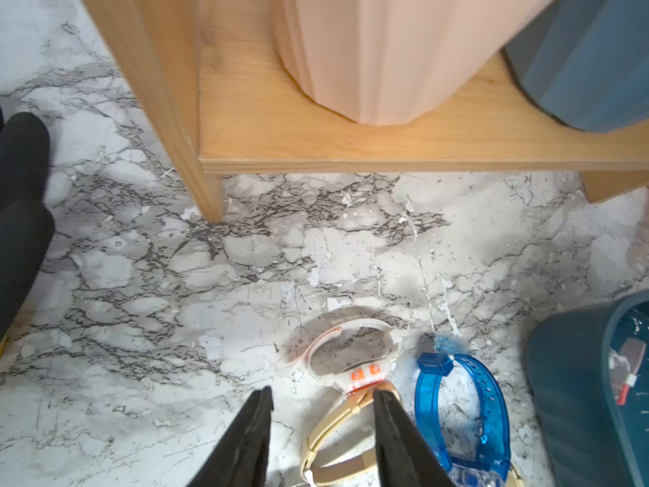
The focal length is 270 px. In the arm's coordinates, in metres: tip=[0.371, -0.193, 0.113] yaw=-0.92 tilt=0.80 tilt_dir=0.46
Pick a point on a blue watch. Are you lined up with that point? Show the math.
Blue watch: at (485, 469)
Spot straight below the gripper: (293, 372)
Offset right in the picture ≈ 0.121 m
Offset up in the picture ≈ -0.053 m
Picture right, in the arm's axes = (cos(yaw), sin(yaw)) = (cos(-0.92), sin(-0.92)) = (0.606, -0.796)
Picture up, in the arm's axes = (-sin(yaw), cos(yaw)) = (0.796, 0.606)
Move = offset right × picture right + offset up × picture up = 0.121 × (0.606, -0.796) + (-0.053) × (0.796, 0.606) = (0.031, -0.128) m
Target = tip + move = (0.371, -0.193) + (0.031, -0.128) = (0.402, -0.321) m
Distance to move = √(0.031² + (-0.128)²) = 0.132 m
Lined up (within 0.02 m)? 0.132 ≥ 0.02, so no
